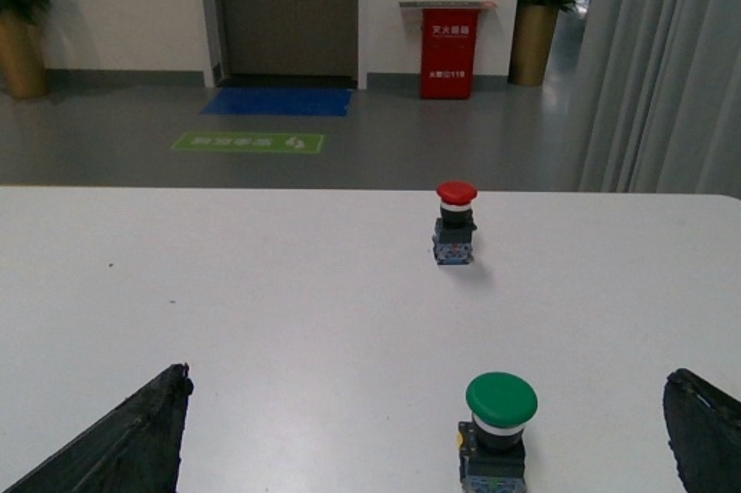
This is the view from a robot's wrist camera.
Prompt: What's the along-axis gap between the gripper tips and the red button @ x=457, y=192? Answer in a sentence.
Response: Along the gripper's pointing direction, the red button @ x=457, y=192 lies ahead of the fingertips by 41.4 cm.

Prompt: What's the along-axis gap between the gripper tips and the green button @ x=502, y=399? Answer in a sentence.
Response: Along the gripper's pointing direction, the green button @ x=502, y=399 lies ahead of the fingertips by 14.2 cm.

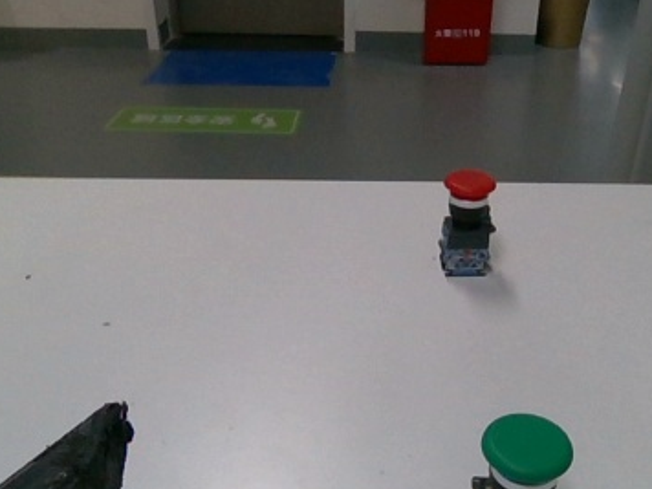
Prompt: What's the along-axis gap between the gripper tips and the red button @ x=467, y=184? Answer in a sentence.
Response: Along the gripper's pointing direction, the red button @ x=467, y=184 lies ahead of the fingertips by 41.4 cm.

Prompt: What's the along-axis gap between the gripper tips and the green button @ x=528, y=449? Answer in a sentence.
Response: Along the gripper's pointing direction, the green button @ x=528, y=449 lies ahead of the fingertips by 14.1 cm.

